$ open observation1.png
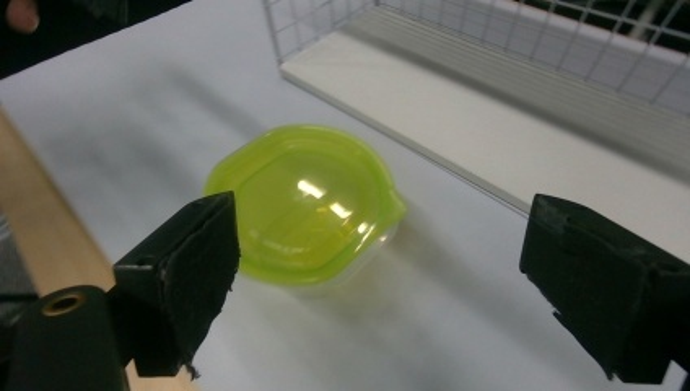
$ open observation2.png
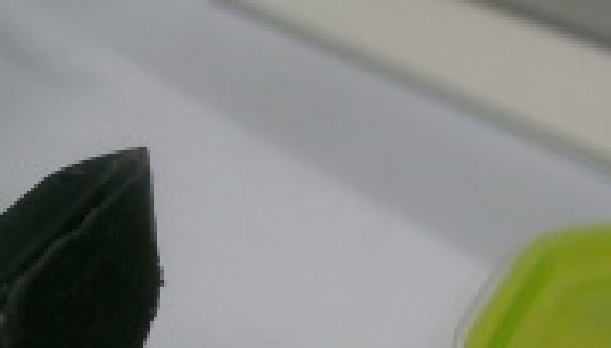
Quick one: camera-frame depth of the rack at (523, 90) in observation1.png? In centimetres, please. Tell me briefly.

It's 30.9cm away.

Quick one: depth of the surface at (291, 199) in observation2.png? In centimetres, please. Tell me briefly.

The camera is 33.5cm from the surface at (291, 199) in observation2.png.

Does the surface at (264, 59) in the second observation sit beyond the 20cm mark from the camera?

yep

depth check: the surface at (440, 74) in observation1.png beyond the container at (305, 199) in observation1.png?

yep

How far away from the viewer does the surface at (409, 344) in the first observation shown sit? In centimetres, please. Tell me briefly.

Its depth is about 20.3cm.

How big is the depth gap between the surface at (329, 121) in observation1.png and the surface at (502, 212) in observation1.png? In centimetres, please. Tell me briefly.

6.6cm, approximately.

